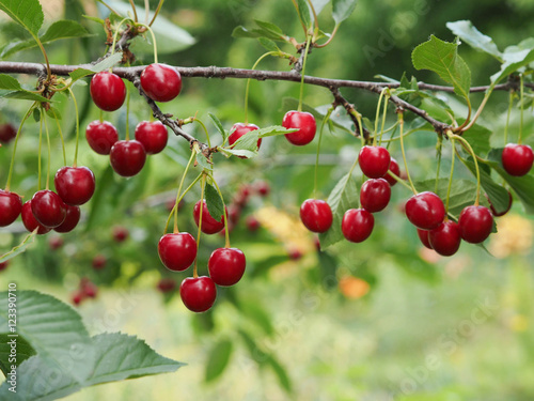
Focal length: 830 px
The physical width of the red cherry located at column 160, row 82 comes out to 0.02 m.
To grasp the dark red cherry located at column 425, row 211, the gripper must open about 0.02 m.
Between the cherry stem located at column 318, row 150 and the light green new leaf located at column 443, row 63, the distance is 0.08 m.
